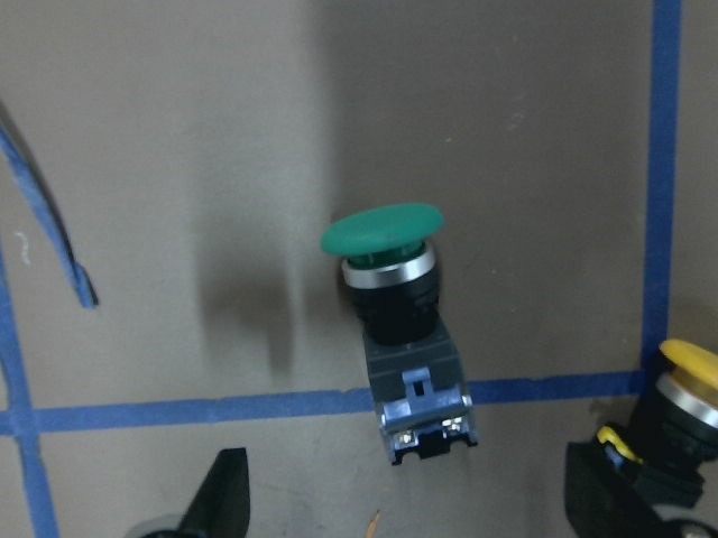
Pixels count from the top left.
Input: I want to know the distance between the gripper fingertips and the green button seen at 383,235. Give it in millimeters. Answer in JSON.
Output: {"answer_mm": 69}
